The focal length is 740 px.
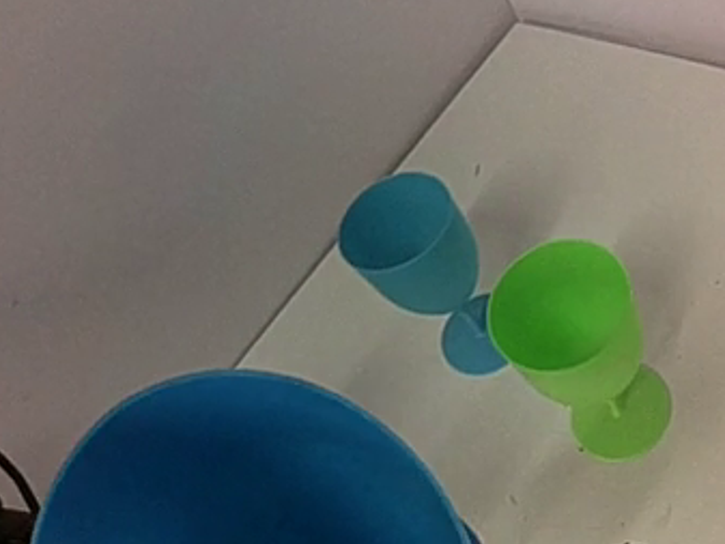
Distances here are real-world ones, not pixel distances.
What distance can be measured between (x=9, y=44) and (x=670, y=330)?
534mm

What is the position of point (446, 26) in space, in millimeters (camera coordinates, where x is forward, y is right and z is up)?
(747, 88, 258)

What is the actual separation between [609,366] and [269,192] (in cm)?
39.4

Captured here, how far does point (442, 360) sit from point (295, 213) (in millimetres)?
209

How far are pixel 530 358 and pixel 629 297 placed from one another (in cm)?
6.9

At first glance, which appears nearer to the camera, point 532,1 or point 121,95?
point 121,95

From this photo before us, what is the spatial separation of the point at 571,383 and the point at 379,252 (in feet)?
0.621

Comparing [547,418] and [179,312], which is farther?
[179,312]

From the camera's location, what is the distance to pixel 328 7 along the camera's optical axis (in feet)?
2.120

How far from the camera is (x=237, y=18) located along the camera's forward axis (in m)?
0.596

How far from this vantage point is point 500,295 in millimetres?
418

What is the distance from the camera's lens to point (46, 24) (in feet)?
1.628

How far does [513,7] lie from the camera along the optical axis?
80.1 cm

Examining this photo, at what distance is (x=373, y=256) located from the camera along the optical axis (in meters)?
0.522

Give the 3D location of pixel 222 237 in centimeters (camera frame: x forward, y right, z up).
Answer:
(66.7, -12.8, 3.1)

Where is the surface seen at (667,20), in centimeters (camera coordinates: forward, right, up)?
(64.1, 29.4, 24.0)

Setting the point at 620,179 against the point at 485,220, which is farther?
the point at 485,220

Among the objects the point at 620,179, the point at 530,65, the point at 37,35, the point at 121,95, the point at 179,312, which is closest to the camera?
the point at 37,35

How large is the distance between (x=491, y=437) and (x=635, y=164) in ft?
0.884

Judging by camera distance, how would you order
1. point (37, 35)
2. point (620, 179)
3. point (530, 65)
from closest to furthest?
1. point (37, 35)
2. point (620, 179)
3. point (530, 65)

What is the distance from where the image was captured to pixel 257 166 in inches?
26.12

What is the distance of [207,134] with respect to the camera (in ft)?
2.028

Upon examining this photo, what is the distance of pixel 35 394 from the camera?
1.964 ft
